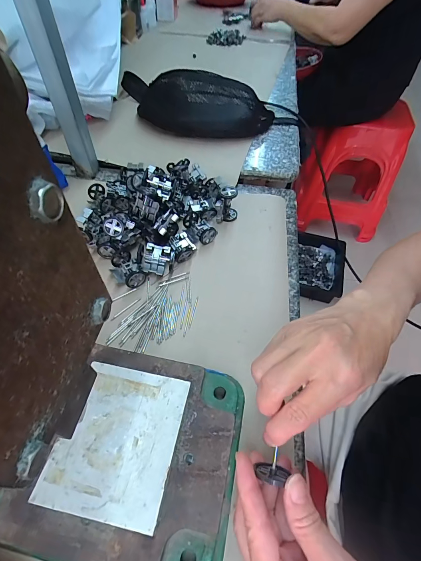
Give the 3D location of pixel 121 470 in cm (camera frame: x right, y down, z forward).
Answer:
(-6.7, 14.4, 22.3)

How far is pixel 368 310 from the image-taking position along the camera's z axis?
235 mm

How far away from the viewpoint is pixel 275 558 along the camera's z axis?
6.81 inches

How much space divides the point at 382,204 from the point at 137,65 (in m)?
1.115

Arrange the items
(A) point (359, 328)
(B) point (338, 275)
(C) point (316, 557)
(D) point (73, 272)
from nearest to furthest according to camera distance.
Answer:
(D) point (73, 272)
(C) point (316, 557)
(A) point (359, 328)
(B) point (338, 275)

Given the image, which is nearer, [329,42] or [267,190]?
[267,190]

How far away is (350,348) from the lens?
7.79 inches

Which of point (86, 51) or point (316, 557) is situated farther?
point (86, 51)

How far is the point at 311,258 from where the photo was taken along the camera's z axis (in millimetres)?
1280

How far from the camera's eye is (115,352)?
292 mm

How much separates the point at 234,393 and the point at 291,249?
233 millimetres

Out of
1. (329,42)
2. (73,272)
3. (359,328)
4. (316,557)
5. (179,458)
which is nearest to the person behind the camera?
(73,272)

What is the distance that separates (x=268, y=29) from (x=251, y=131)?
629 millimetres

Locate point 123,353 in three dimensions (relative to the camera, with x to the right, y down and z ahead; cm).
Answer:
(-8.6, 7.2, 29.1)

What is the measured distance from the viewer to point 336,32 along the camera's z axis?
2.662 feet

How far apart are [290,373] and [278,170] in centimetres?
41.3

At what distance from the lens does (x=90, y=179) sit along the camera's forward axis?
1.703 ft

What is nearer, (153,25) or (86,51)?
(86,51)

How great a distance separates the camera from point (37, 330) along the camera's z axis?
3.54 inches

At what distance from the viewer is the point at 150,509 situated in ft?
0.687

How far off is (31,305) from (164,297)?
11.45 inches

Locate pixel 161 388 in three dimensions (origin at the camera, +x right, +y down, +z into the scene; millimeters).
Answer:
(-43, 95, 260)

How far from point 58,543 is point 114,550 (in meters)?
0.040
